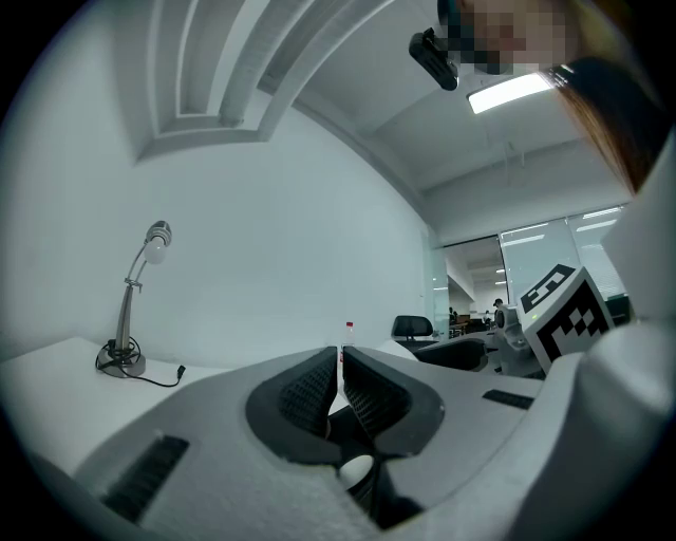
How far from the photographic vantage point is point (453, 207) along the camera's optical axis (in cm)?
237.3

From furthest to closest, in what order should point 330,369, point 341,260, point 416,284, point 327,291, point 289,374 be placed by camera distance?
point 416,284 → point 341,260 → point 327,291 → point 330,369 → point 289,374

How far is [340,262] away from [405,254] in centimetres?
87.2

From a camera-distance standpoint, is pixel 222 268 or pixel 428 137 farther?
pixel 428 137

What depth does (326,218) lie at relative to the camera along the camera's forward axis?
920 millimetres

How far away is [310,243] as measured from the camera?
0.815 metres

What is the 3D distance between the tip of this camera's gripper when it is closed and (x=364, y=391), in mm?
37

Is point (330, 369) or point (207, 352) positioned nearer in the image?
point (330, 369)

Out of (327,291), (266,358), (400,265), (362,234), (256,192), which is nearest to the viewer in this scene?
(266,358)

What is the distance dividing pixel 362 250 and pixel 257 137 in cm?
95.9

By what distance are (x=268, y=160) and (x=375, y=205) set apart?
906mm

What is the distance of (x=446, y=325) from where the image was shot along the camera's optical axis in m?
1.954

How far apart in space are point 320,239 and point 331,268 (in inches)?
6.85

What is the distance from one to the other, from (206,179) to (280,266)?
519 mm

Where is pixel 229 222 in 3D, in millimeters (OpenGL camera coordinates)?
(-455, 197, -572)

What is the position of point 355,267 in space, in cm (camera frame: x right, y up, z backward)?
(10.2, 1.2, -100.8)

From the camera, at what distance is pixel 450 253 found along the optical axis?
11.954 feet

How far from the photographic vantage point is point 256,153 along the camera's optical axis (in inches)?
26.52

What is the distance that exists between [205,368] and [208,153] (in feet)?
2.973

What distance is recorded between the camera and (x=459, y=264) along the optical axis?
13.660 feet

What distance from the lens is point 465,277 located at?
446.6 cm

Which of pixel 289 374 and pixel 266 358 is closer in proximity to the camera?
pixel 289 374

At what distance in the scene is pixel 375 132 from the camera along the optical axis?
186.1 cm

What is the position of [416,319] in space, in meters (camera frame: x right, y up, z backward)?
(0.669, -0.432, -1.267)

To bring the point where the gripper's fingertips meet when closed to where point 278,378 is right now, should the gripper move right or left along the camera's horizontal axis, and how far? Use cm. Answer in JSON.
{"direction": "left", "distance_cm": 3.6}

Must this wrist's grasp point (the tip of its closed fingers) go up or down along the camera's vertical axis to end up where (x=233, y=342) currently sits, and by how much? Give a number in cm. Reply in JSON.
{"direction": "down", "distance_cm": 22.8}

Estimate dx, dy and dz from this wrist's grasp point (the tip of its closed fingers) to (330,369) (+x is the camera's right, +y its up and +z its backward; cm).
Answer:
(-1.4, -1.1, 1.7)
